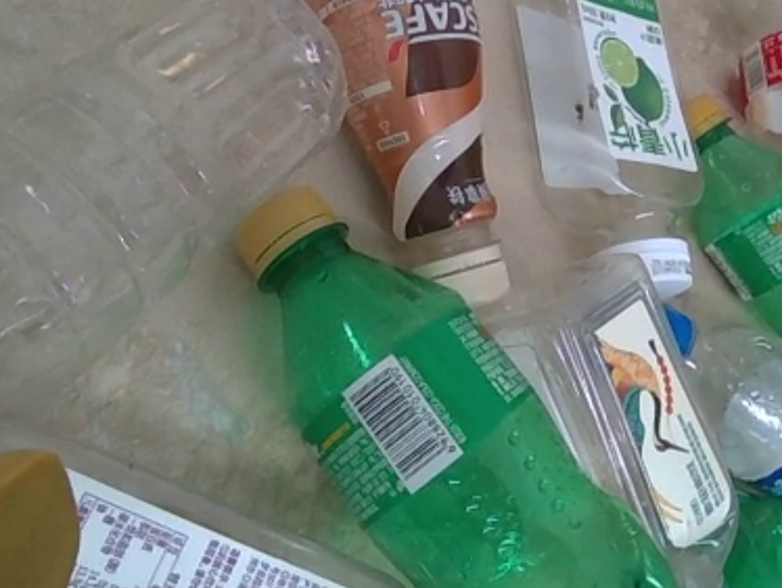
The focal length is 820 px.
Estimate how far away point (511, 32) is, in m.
0.376
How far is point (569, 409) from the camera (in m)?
0.241
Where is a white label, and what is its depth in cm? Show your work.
Position in the image: (684, 473)
Edge pixels: (622, 312), (708, 534)
Size in pixels = √((708 − 622)² + (534 − 312)²) = 238 px
Actual size ≈ 7.5 cm
Distance from the camera = focal length × actual size ÷ size in pixels = 820 × 7.5 ÷ 238 = 25.8 cm
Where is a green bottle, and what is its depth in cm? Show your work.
Position in the image: (540, 578)
Edge pixels: (352, 506), (529, 387)
Size in pixels = √((529 − 352)² + (506 − 387)²) = 213 px
Actual size ≈ 5.6 cm
Distance from the camera = focal length × actual size ÷ size in pixels = 820 × 5.6 ÷ 213 = 21.6 cm
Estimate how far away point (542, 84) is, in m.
0.373
